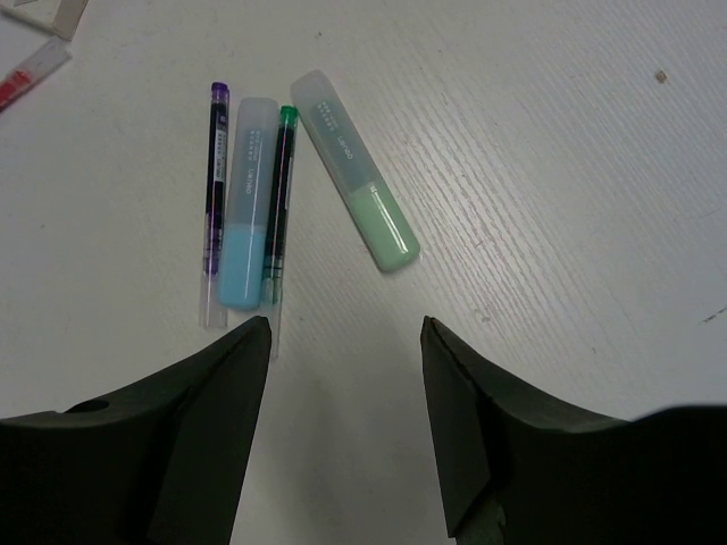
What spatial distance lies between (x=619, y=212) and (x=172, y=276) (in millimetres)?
252

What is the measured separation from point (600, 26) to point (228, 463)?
274 millimetres

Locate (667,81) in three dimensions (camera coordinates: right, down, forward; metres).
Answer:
(0.160, -0.104, 0.231)

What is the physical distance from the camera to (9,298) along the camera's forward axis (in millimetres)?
277

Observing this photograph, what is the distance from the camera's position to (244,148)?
0.806 ft

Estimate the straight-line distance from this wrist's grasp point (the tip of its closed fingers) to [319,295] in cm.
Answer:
10.4

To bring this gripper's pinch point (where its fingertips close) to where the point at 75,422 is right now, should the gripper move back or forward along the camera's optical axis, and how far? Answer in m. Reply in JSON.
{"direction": "back", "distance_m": 0.088}

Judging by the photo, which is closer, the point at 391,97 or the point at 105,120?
the point at 391,97

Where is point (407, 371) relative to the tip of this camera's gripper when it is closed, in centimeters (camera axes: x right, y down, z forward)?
(3.0, 3.4, 9.4)

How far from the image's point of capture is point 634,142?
0.232 m

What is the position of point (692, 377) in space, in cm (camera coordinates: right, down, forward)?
(16.8, 5.0, 22.5)

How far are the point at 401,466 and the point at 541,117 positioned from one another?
0.204 m

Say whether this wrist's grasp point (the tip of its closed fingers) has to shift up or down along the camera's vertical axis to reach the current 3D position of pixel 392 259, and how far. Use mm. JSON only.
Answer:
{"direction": "up", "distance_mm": 27}

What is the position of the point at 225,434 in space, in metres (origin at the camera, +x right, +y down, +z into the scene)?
(-0.032, 0.036, 0.104)

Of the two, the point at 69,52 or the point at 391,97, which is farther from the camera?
the point at 69,52

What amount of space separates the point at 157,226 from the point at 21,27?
0.161 meters

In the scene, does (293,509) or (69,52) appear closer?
(293,509)

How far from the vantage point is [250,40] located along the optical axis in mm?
262

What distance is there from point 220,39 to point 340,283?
0.537ft

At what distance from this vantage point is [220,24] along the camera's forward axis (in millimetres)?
264

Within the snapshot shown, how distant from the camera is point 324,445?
24.8 cm

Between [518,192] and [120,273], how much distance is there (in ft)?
0.774

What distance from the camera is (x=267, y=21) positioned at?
0.855 feet

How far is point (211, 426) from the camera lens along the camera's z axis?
0.094 m

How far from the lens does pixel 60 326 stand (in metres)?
0.272
